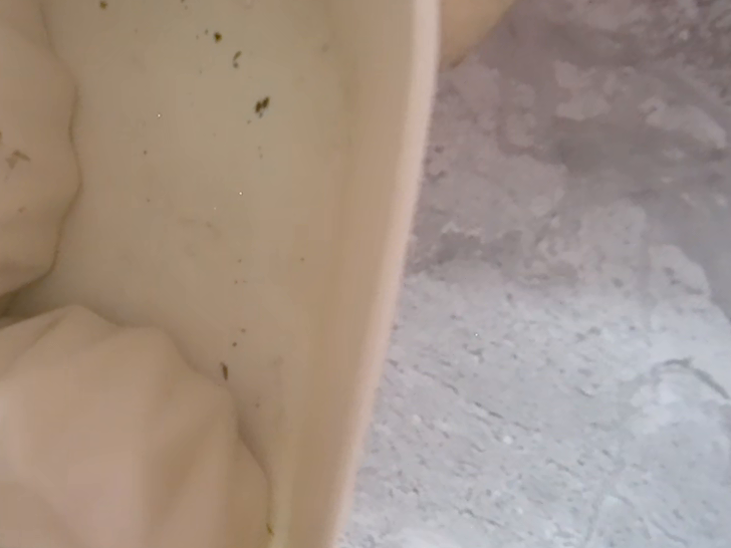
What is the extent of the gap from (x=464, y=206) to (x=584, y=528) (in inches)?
2.75

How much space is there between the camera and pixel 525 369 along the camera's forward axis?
15.8cm

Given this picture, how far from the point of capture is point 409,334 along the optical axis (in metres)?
0.16

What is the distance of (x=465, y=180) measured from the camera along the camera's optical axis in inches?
6.10

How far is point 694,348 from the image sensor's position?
15.9 centimetres

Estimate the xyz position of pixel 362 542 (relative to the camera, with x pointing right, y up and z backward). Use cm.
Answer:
(-0.1, -5.9, -16.0)

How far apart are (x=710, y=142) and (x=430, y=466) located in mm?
79

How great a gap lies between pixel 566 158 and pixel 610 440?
0.06 meters

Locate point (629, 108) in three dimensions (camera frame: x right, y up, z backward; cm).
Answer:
(4.7, 2.9, -15.6)

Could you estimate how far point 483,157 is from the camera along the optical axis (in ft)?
0.51

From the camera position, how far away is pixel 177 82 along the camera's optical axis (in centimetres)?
14.7

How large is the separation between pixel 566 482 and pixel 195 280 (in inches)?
3.54

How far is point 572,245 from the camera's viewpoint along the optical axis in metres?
0.16

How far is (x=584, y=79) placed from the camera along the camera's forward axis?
6.10 inches

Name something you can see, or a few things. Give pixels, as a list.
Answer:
- box wall [351, 271]
